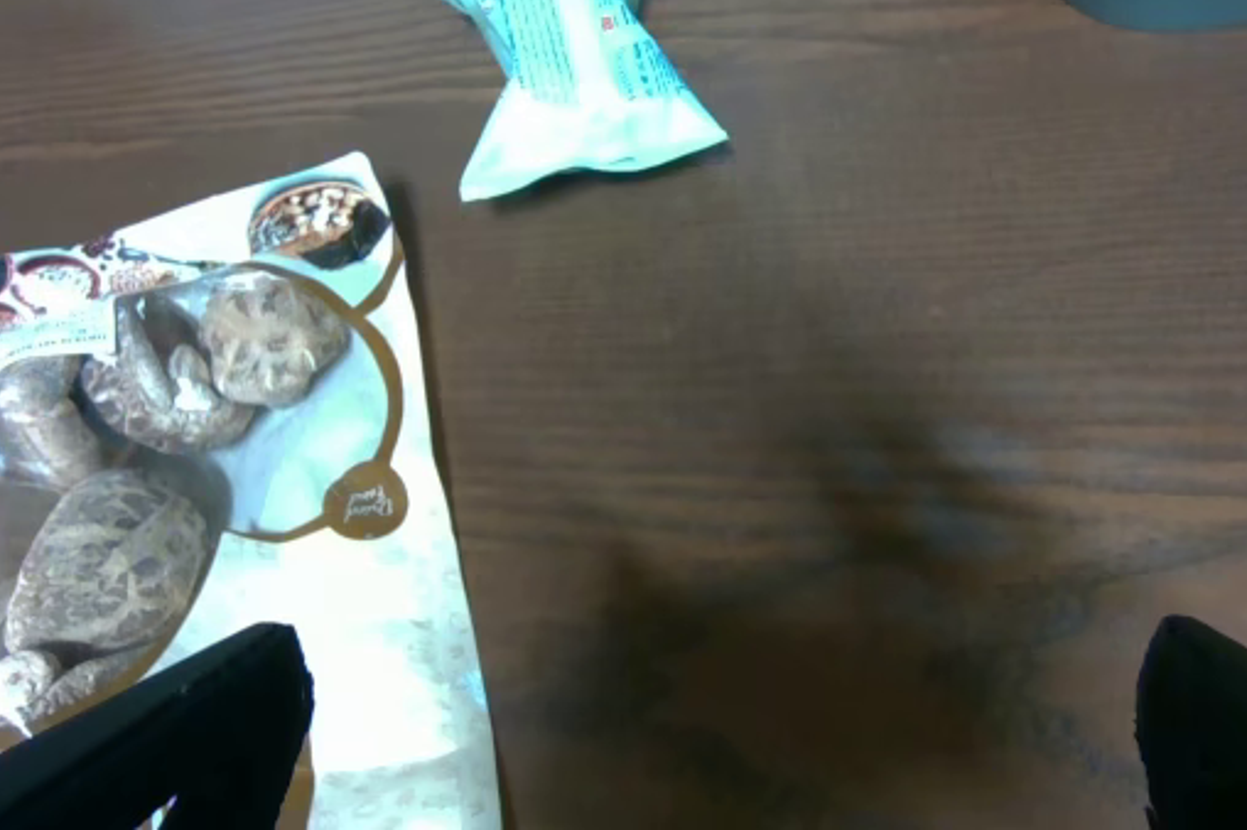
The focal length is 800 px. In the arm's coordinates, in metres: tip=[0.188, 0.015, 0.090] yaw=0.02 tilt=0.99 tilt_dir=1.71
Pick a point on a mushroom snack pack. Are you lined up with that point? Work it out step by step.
Mushroom snack pack: pixel (163, 374)
Going straight down, the gripper lands at: (755, 756)
Gap right in the image ≈ -0.159 m
Gap up in the image ≈ 0.095 m
Image right, in the arm's axes = (cos(yaw), sin(yaw)) = (cos(0.02), sin(0.02)) = (1.000, 0.020)
Image up, in the arm's axes = (-sin(yaw), cos(yaw)) = (-0.020, 1.000)
Move = gap right × image right + gap up × image up = -0.159 × (1.000, 0.020) + 0.095 × (-0.020, 1.000) = (-0.161, 0.092) m
Goal = tip + move = (0.188, 0.015) + (-0.161, 0.092) = (0.027, 0.107) m
Distance to move = √((-0.161)² + 0.092²) = 0.185 m
Lined up (within 0.02 m)? 0.185 ≥ 0.02, so no
